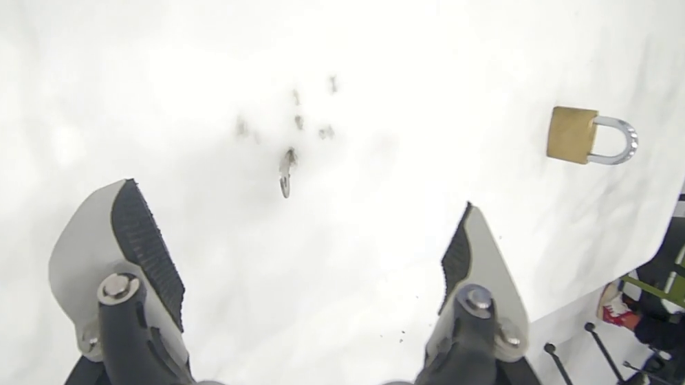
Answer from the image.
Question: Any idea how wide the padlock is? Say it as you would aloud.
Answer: Forty millimetres

